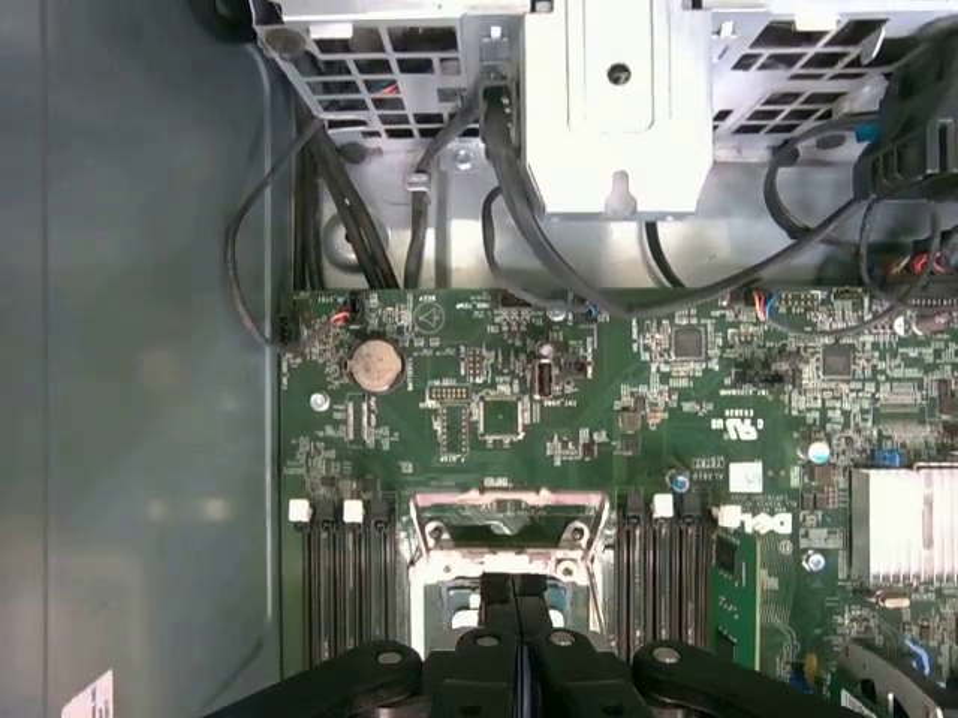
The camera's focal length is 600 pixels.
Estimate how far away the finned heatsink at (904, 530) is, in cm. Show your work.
Real span ≈ 4.3 cm
Edge pixels: (904, 468), (904, 582)
Span in pixels = 582 − 468 = 114 px
Distance from the camera = focal length × real span ÷ span in pixels = 600 × 4.3 ÷ 114 = 22.6 cm
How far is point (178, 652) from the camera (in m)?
0.165
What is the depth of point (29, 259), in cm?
11.1
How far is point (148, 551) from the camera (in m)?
0.151
